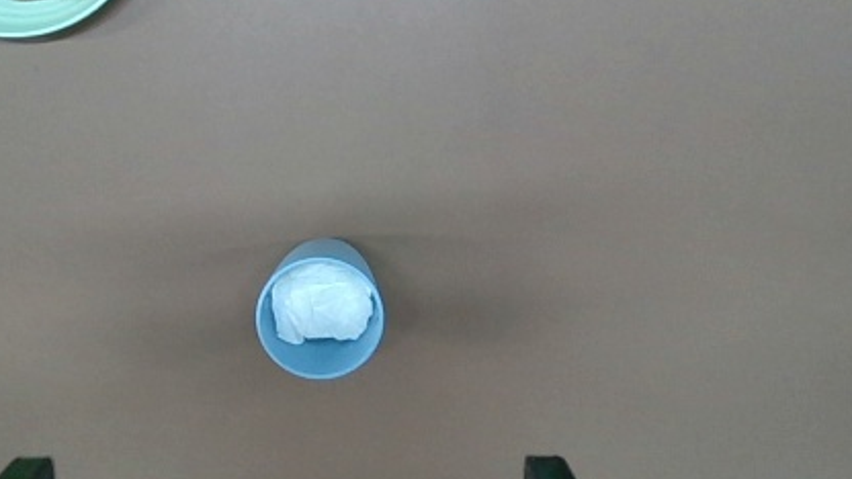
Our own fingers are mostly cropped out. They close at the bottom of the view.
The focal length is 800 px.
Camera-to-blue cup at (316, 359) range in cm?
52
